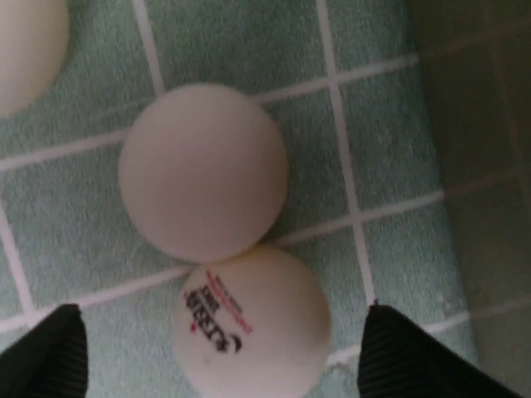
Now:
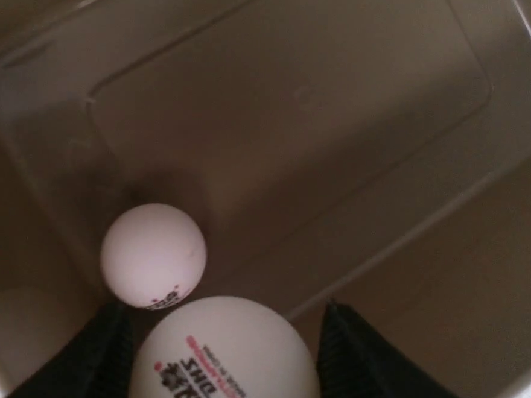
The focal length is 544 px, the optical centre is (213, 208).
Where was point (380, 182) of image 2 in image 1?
out of view
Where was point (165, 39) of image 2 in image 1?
out of view
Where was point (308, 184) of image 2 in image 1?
out of view
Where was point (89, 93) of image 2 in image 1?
out of view
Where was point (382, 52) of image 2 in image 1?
out of view
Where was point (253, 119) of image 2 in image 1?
out of view
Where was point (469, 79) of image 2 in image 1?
out of view
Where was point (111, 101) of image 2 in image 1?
out of view
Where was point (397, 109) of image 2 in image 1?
out of view
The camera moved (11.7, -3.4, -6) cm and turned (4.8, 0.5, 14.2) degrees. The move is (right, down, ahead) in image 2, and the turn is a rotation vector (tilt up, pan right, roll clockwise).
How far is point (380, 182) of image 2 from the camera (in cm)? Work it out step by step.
In image 1: out of view, so can't triangulate
Estimated depth: about 25.7 cm
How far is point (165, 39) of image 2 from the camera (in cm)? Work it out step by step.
In image 1: out of view, so can't triangulate
Estimated depth: about 23.1 cm
